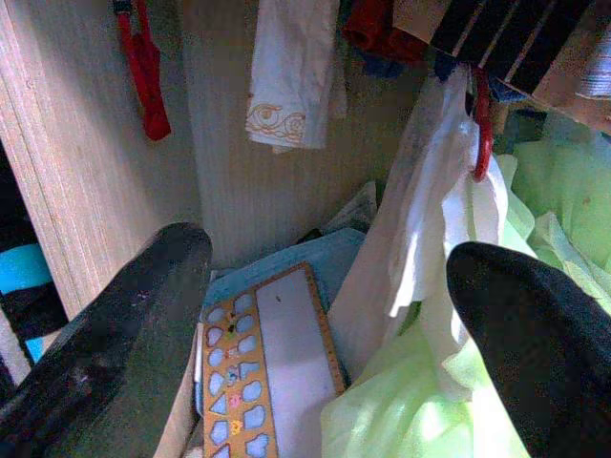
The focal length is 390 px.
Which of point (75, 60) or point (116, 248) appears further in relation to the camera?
point (116, 248)

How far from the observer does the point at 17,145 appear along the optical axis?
0.244m

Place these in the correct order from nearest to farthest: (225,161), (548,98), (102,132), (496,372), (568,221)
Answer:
(496,372) < (548,98) < (102,132) < (568,221) < (225,161)

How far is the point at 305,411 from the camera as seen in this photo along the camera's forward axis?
0.486 m

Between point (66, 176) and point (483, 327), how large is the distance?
292 mm

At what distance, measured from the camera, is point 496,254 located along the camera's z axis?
86mm

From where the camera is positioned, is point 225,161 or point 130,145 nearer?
point 130,145

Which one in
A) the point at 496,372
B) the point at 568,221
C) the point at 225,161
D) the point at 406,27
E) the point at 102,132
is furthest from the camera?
the point at 225,161

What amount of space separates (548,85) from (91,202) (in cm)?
32.3

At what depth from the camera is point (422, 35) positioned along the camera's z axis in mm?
253

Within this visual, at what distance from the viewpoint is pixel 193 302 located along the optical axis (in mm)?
88

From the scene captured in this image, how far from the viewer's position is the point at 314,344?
540 millimetres

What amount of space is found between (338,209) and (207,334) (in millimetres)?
297

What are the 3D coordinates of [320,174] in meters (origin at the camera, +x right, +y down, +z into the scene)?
(0.021, -0.087, 0.622)

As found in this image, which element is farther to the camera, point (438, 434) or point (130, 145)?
point (130, 145)

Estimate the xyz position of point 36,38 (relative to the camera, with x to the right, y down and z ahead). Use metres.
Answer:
(-0.167, -0.117, 0.240)

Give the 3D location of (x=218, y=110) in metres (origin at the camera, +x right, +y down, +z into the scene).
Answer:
(-0.128, -0.170, 0.557)

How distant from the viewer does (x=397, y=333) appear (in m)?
0.385

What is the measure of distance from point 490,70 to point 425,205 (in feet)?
0.299

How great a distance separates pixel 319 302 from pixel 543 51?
1.452 feet

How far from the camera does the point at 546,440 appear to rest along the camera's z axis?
0.067 m

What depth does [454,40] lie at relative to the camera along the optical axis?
0.236 meters

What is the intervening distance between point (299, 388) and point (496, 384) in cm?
46.3
